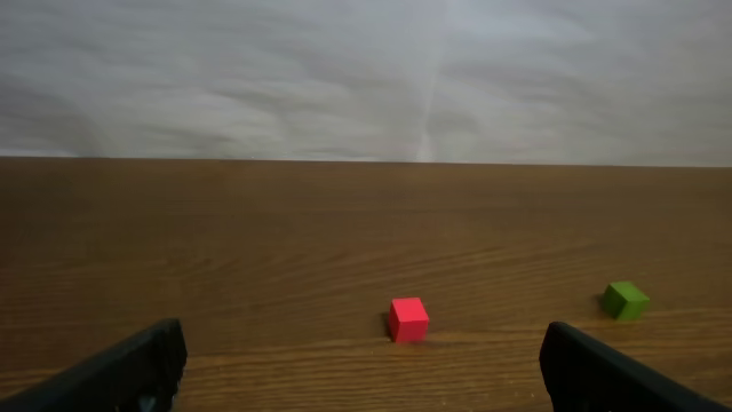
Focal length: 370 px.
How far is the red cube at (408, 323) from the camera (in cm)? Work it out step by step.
Real size ≈ 3.7 cm
Opposite edges: (408, 298), (408, 341)
Apparent size = 341 - 298 = 43 px
Depth = focal length · real size / apparent size = 370 · 3.7 / 43 = 31.8 cm
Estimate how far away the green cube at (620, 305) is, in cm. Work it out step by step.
Real size ≈ 3.8 cm
Opposite edges: (612, 316), (635, 286)
Apparent size = √((635 - 612)² + (316 - 286)²) = 38 px
Depth = focal length · real size / apparent size = 370 · 3.8 / 38 = 37.0 cm
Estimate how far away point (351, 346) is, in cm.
31.2
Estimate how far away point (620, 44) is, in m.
0.629
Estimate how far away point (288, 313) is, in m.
0.336
